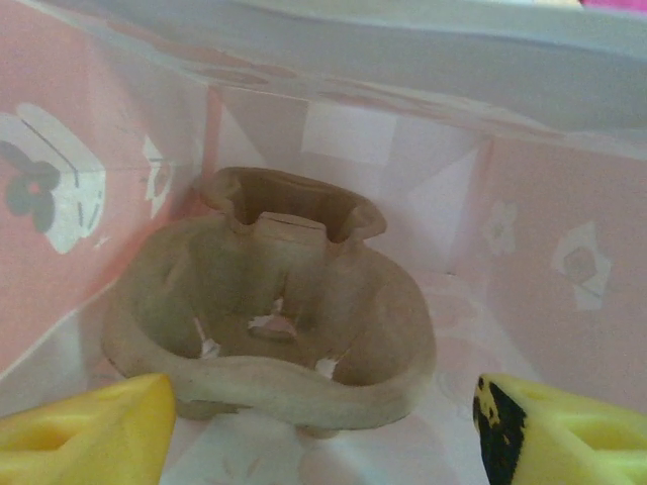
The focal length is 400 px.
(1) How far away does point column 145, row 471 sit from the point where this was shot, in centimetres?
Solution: That's 8 cm.
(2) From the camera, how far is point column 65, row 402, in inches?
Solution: It's about 3 in away.
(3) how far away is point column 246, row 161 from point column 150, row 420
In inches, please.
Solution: It comes to 10 in.
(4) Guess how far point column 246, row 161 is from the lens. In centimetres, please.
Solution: Approximately 32 cm.
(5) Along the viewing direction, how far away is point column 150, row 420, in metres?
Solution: It's 0.08 m away.
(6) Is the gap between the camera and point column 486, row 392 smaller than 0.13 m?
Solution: Yes
